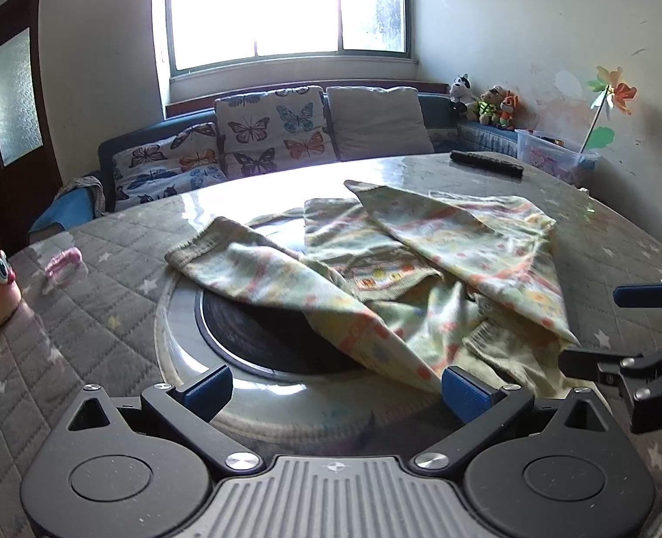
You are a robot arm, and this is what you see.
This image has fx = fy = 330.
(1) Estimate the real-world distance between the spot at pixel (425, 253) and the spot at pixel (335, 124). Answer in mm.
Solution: My estimate is 1658 mm.
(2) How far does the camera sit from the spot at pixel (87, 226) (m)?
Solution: About 0.478 m from the camera.
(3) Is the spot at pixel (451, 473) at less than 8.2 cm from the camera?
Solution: yes
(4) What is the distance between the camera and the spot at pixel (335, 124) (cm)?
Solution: The camera is 174.8 cm from the spot at pixel (335, 124).
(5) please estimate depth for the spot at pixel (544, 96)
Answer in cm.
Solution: The depth is 142.4 cm.
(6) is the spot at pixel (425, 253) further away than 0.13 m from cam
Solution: yes
